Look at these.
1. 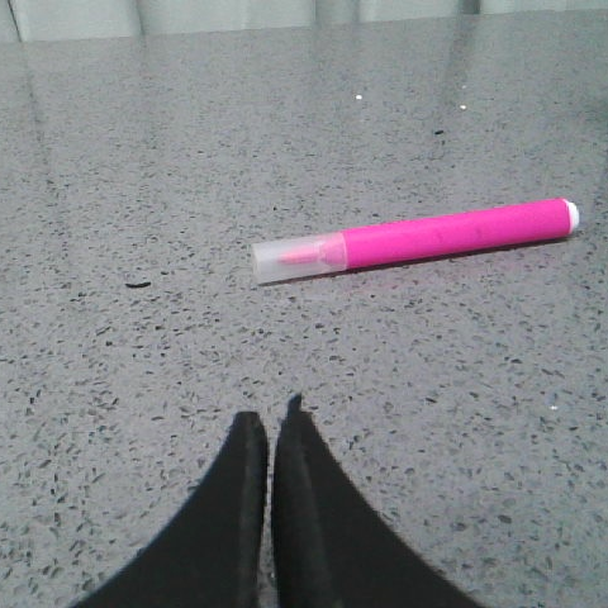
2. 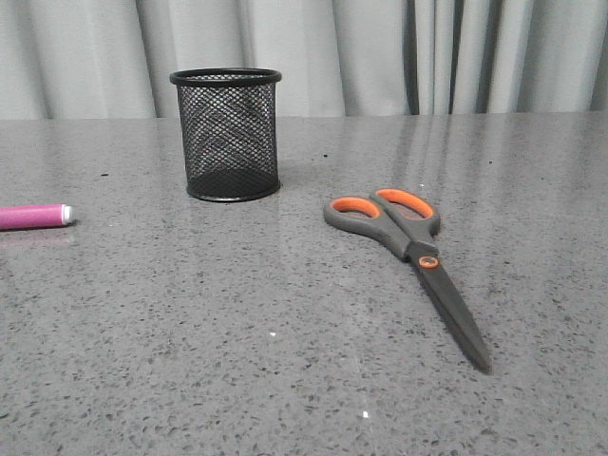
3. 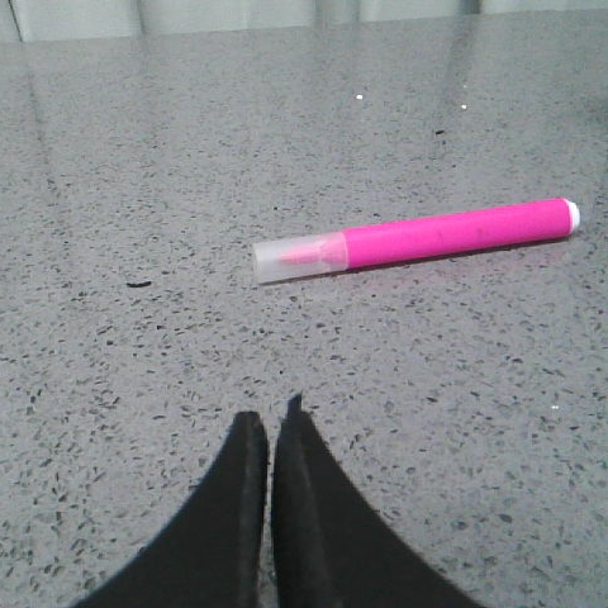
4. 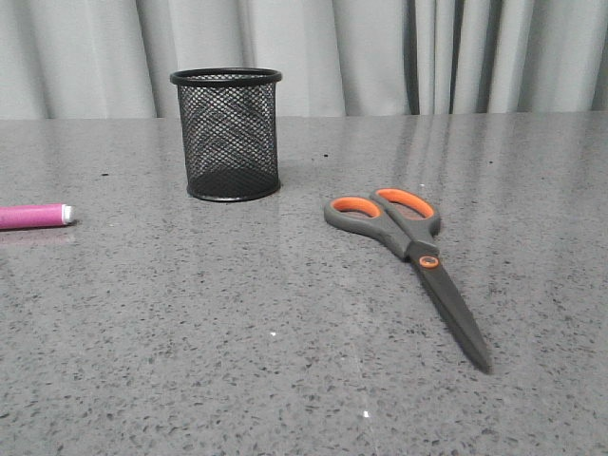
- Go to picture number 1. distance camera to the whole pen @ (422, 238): 236 millimeters.
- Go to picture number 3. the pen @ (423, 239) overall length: 129 millimeters.
